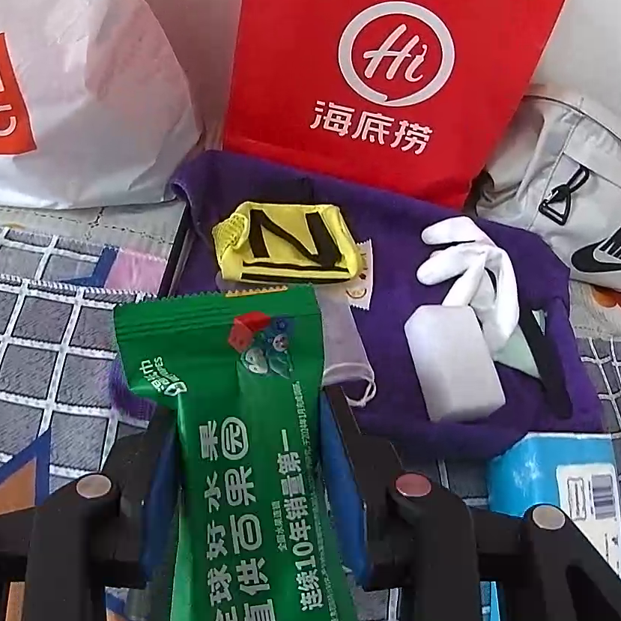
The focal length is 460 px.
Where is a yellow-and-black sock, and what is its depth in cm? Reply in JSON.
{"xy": [288, 241], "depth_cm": 33.0}
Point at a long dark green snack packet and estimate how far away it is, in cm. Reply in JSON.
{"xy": [250, 473], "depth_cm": 9.3}
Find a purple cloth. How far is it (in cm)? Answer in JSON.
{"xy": [520, 413], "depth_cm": 29.8}
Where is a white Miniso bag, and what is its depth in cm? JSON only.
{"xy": [19, 46], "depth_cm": 20.6}
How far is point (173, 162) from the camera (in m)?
0.35
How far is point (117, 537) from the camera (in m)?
0.07
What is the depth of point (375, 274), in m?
0.36
